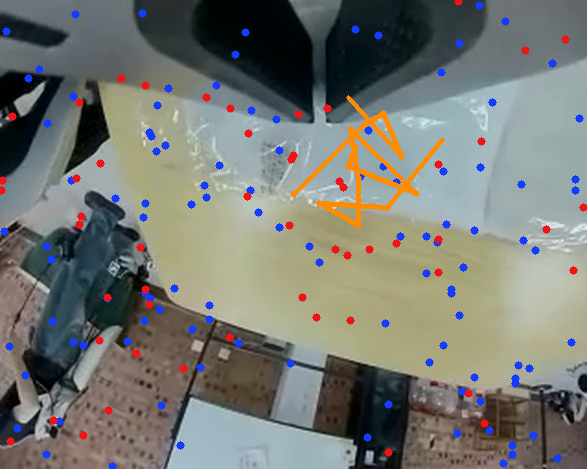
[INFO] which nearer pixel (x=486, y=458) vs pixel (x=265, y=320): pixel (x=265, y=320)
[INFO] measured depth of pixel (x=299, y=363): 2.04 m
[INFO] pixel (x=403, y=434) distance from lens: 1.85 m
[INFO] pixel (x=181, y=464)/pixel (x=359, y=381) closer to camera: pixel (x=181, y=464)
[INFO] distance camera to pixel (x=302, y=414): 1.98 m
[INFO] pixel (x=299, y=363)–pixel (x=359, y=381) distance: 0.77 m
